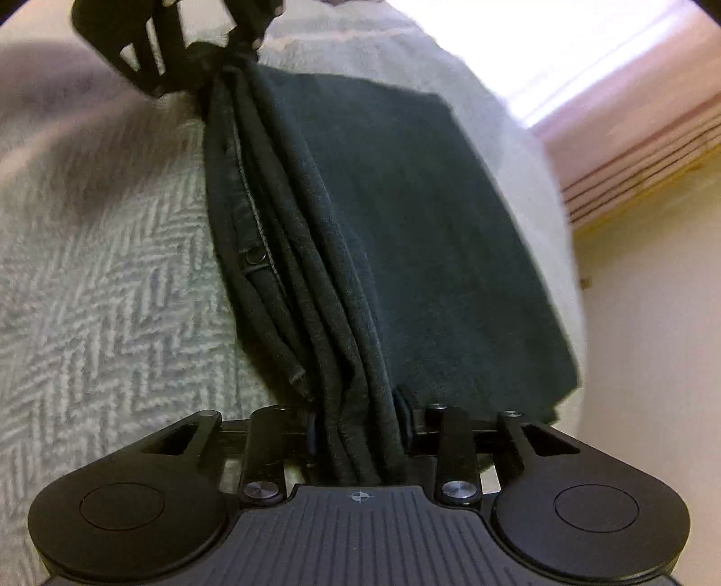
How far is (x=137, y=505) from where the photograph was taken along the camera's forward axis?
0.149 feet

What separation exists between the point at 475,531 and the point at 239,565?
1.48 inches

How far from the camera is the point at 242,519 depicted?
0.157 ft

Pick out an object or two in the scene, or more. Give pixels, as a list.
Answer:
- cream wall [653,315]

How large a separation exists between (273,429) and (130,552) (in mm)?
50

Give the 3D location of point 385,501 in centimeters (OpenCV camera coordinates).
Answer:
(0.6, 3.2, 5.5)

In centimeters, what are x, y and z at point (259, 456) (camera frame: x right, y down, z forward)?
(-2.1, 3.0, 6.9)

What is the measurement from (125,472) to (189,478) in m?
0.015

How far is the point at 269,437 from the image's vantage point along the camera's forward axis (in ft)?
0.256

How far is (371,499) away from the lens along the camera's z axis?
5.5 cm

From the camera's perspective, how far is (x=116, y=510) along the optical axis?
1.68 inches

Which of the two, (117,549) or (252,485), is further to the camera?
(252,485)

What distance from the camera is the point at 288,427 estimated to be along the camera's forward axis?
0.280 ft

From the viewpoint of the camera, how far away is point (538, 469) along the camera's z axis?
0.058 m

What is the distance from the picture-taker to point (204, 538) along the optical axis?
42 mm
